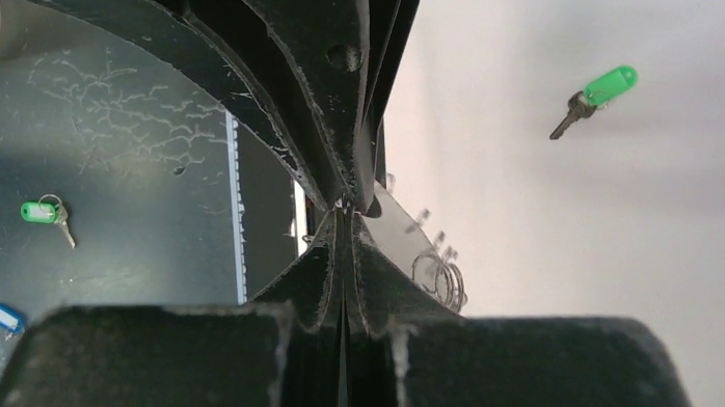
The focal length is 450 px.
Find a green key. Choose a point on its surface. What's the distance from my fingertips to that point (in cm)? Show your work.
Where the fingertips would meet: pixel (343, 217), depth ≈ 14.9 cm
Green key: pixel (606, 87), depth ≈ 41.1 cm
Ahead = object depth − fingertip depth = 41.1 − 14.9 = 26.2 cm
Right of the fingertips ≈ 24.0 cm
Down from the fingertips ≈ -9.0 cm
Distance = √(ahead² + right² + down²) = √(26.2² + 24.0² + (-9.0)²) = 36.7 cm
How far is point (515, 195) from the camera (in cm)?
43.4
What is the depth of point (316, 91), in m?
0.106
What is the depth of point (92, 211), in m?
0.500
